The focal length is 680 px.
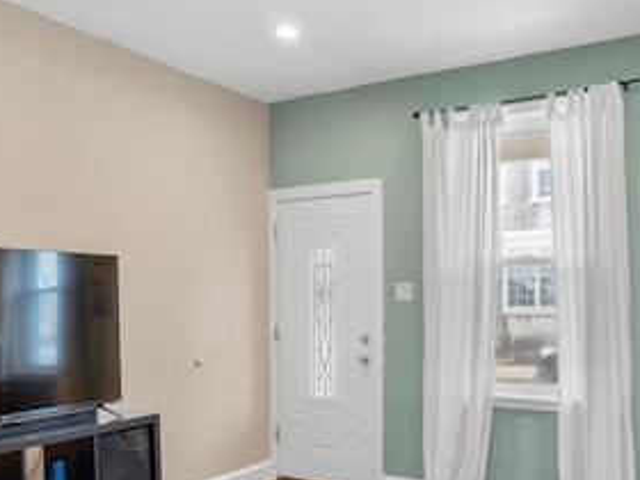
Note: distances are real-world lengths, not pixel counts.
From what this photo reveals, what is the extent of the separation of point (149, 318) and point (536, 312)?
2375 millimetres

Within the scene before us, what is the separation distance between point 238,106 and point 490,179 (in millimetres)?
1902

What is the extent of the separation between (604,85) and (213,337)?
2.87 m

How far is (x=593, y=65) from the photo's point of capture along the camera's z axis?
13.0ft

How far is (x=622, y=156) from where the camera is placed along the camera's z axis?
3.76 meters

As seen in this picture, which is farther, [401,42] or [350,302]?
[350,302]

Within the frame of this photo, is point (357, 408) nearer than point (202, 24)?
No

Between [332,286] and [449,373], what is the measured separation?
1143 millimetres

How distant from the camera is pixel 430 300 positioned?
4279 mm

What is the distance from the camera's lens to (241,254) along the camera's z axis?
487 cm

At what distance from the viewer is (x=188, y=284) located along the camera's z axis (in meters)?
4.43

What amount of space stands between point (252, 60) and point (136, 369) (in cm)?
200

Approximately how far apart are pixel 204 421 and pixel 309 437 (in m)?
0.85

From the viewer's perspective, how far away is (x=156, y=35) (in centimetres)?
394

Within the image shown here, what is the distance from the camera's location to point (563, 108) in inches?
155

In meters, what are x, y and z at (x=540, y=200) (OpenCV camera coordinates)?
(1.37, -0.23, 4.18)

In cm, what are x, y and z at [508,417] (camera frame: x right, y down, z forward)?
(118, 111, 406)

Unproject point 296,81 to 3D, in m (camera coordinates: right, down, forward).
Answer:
(-0.15, -1.05, 4.72)

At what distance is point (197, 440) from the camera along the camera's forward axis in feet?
14.3

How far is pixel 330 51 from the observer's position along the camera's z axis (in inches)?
164
